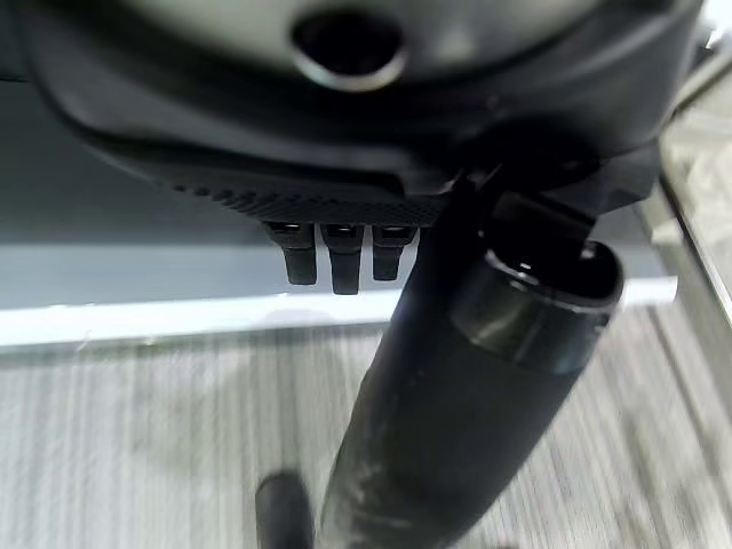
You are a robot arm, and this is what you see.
Is it the spot at column 692, row 407 or the spot at column 373, row 415 that's farther from the camera? Use a full sentence.
Answer: Ranking the spot at column 692, row 407 and the spot at column 373, row 415 by depth, the farther comes out as the spot at column 692, row 407.
Is it the spot at column 230, row 379 or the spot at column 710, row 454 that's farther from the camera? Use a full sentence.
Answer: Ranking the spot at column 230, row 379 and the spot at column 710, row 454 by depth, the farther comes out as the spot at column 710, row 454.
Is it the spot at column 514, row 523 or the spot at column 207, row 523 that's farther from the camera? Use a full sentence.
Answer: Ranking the spot at column 514, row 523 and the spot at column 207, row 523 by depth, the farther comes out as the spot at column 514, row 523.
How far away from the viewer does the spot at column 256, row 335 sit? Use a full sentence.
Answer: The camera is separated from the spot at column 256, row 335 by 22 inches.
